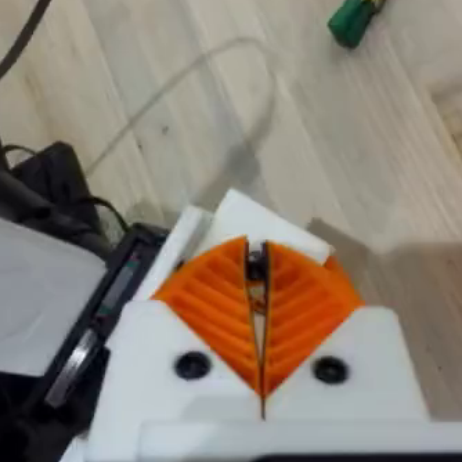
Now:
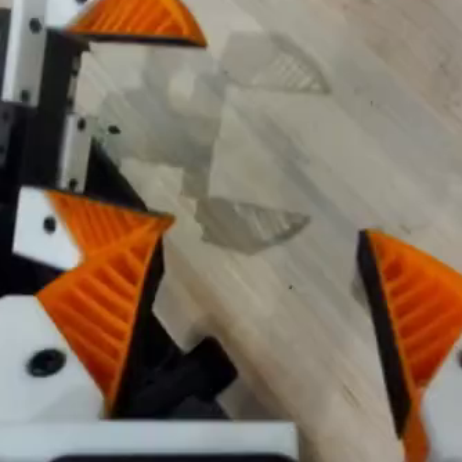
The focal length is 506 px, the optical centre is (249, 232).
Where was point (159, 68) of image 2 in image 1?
[214, 198]
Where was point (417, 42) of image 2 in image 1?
out of view
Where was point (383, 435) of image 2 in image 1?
out of view
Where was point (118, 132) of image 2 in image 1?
hidden
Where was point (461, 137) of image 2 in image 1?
out of view
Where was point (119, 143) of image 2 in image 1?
hidden
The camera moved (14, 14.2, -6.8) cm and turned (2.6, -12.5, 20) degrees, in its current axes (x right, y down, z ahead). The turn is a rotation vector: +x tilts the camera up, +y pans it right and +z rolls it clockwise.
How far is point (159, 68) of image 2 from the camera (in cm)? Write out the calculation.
Match in image 1: (214, 198)
Lens distortion: small
Without the rotation = (214, 198) rotated by (-2.6, 12.5, -20) degrees = (317, 215)
Parallax in x = 317 - 159 = 158 px
Pixels from centre = 317 - 249 = 68 px
Depth = (focal length * move right - pixels from centre * move ahead) / parallax = (506 * 14 - 68 * (-6.8)) / 158 = (7084 - (-462.4)) / 158 = 7546.4 / 158 = 47.8 cm
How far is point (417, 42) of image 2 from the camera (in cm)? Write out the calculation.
Match in image 1: out of view, so can't triangulate
Estimated depth ≈ 36.3 cm
